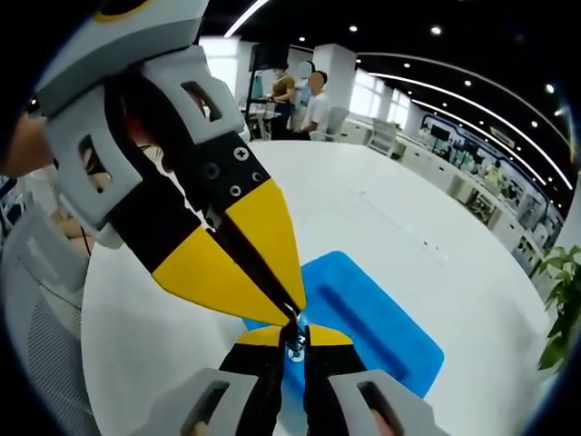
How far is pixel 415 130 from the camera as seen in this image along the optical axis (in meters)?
4.229

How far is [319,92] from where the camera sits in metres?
1.496

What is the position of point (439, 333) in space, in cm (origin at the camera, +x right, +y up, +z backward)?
(20.2, -14.2, -17.8)

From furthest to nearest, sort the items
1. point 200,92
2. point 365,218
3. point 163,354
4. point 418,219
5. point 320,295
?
point 418,219 > point 365,218 > point 320,295 > point 163,354 > point 200,92

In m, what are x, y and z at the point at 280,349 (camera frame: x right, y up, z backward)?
(-0.006, -0.053, -0.075)

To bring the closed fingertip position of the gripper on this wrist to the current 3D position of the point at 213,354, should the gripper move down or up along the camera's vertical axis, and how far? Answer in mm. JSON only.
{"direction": "down", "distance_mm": 56}

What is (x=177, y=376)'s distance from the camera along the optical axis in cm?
11.5

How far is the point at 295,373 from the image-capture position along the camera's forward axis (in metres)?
0.140

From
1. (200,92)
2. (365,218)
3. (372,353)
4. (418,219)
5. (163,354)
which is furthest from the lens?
(418,219)

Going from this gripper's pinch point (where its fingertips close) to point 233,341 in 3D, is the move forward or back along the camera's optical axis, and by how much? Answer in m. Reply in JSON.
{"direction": "forward", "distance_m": 0.034}

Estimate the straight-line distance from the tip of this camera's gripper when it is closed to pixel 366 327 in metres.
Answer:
0.104

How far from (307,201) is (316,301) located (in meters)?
0.221

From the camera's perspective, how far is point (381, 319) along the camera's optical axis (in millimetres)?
167

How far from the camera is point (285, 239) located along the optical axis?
6.3 centimetres

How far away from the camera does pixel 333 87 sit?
2982 mm

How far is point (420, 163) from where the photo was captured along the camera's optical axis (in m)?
1.885

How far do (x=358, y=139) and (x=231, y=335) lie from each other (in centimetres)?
300.0

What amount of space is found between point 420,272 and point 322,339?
27.2cm

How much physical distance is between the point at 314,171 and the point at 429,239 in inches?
13.67

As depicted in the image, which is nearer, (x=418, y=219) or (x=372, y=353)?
(x=372, y=353)

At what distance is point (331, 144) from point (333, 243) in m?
0.682

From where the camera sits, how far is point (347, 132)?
268.0cm

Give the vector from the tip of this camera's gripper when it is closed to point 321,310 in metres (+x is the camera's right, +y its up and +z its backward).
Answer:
(0.028, -0.027, -0.074)

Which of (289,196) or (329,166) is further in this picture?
(329,166)

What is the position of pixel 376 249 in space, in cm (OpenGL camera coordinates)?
(13.8, -3.1, -29.6)

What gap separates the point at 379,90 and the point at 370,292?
543.3cm

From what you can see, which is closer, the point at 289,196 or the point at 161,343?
the point at 161,343
